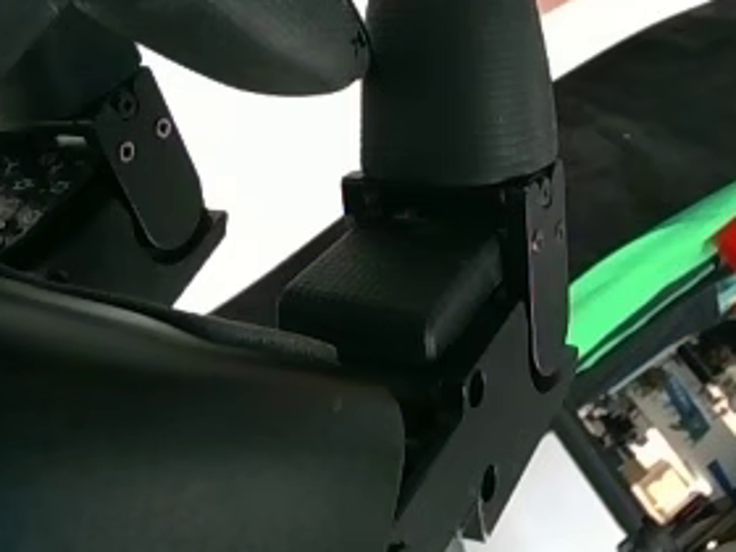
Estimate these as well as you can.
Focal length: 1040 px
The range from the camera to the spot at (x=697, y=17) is 948 millimeters.
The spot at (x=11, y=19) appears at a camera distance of 82 millimeters.
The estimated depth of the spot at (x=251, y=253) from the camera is 556 millimeters.
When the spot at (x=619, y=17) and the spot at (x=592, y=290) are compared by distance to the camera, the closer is the spot at (x=619, y=17).
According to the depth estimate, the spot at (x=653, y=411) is 4470 millimeters from the camera.
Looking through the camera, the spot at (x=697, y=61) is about 942 millimeters away.
